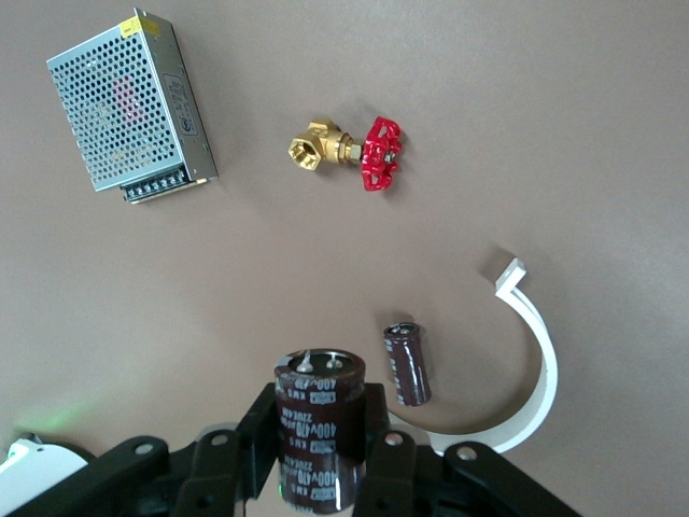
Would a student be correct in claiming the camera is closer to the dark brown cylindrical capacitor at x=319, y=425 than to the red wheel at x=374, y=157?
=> yes
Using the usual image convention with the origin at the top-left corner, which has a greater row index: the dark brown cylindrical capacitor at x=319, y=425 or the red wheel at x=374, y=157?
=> the dark brown cylindrical capacitor
